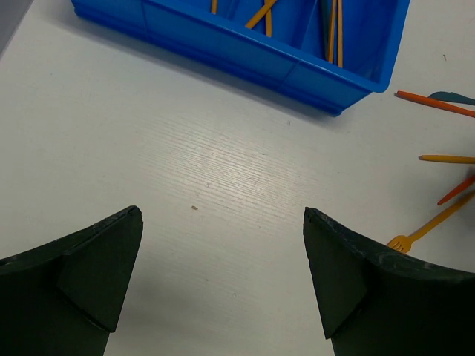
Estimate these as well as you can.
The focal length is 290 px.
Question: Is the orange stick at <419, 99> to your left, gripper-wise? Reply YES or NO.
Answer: NO

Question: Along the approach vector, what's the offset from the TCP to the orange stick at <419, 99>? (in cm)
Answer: 24.7

